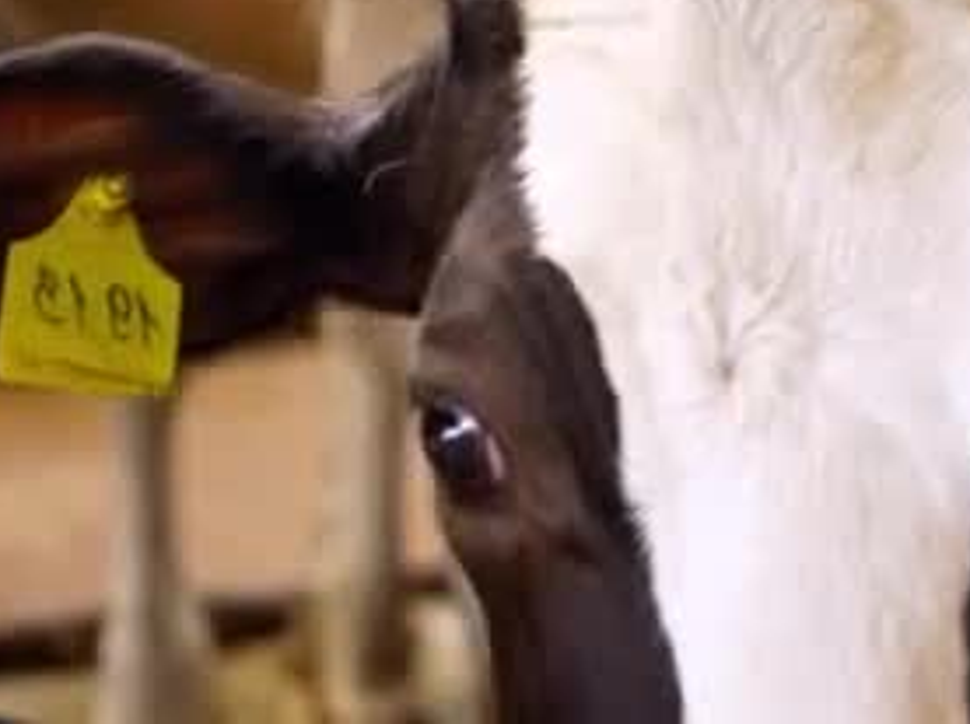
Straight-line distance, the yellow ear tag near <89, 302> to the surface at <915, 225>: 0.3 m.
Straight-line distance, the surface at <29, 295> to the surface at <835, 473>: 0.3 m.
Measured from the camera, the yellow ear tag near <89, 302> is 1.7 m away.
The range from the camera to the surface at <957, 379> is 1.5 m.
